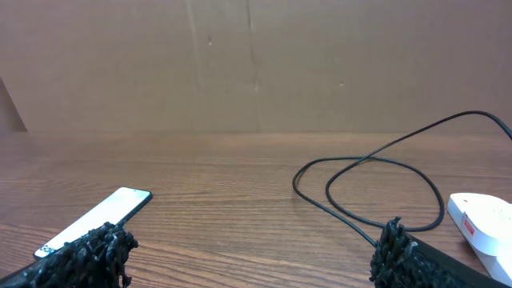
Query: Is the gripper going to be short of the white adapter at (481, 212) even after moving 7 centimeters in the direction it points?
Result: yes
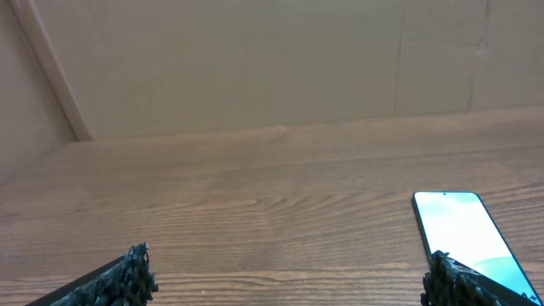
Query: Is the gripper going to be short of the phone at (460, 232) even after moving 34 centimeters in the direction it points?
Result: no
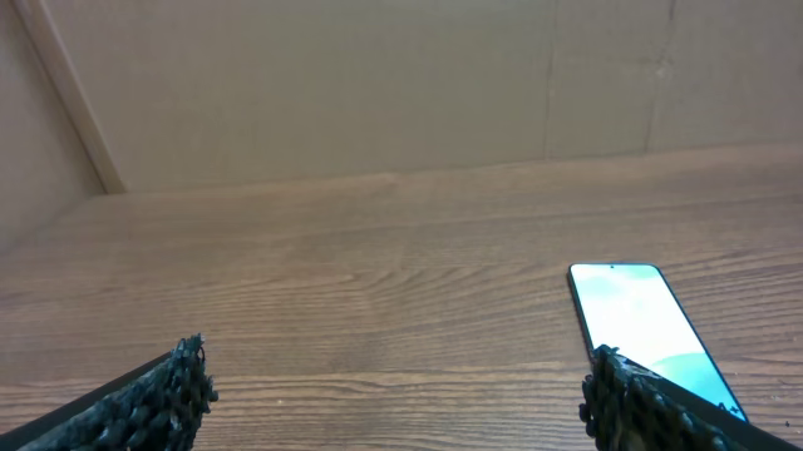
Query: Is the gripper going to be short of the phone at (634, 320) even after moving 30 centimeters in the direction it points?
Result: no
